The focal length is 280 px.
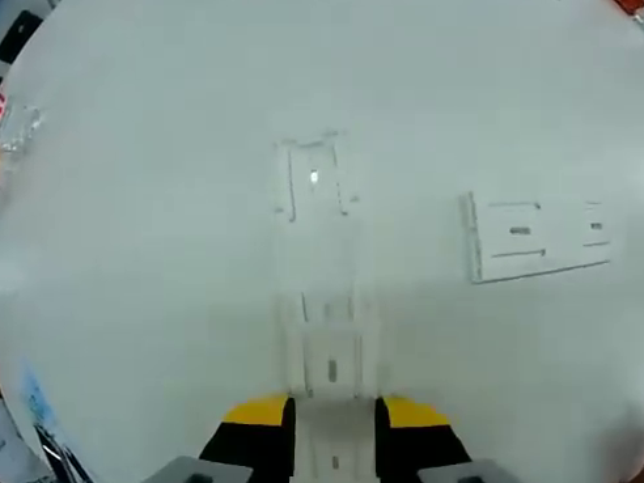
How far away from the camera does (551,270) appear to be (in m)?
0.118

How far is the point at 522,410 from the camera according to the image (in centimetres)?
11.7

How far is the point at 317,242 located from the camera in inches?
5.32

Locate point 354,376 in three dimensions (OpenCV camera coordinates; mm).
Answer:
(16, 69, 130)

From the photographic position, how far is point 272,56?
5.59 inches

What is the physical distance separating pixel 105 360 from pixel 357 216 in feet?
0.713

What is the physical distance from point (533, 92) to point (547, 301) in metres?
0.133

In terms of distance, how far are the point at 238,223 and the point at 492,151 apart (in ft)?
0.466

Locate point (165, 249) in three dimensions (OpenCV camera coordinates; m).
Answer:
(-0.093, 0.003, 0.147)

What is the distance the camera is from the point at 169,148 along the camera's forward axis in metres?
0.149

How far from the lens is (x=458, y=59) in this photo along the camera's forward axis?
0.419 ft

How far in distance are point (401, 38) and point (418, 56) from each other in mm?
18

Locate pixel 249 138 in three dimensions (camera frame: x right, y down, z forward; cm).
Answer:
(-4.0, -5.7, 14.1)

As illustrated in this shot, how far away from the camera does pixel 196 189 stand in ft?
0.475

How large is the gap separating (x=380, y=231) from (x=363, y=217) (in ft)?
0.034

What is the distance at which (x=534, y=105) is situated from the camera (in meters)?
0.121

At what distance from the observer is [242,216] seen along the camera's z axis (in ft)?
0.461

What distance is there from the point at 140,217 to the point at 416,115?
17.4 centimetres
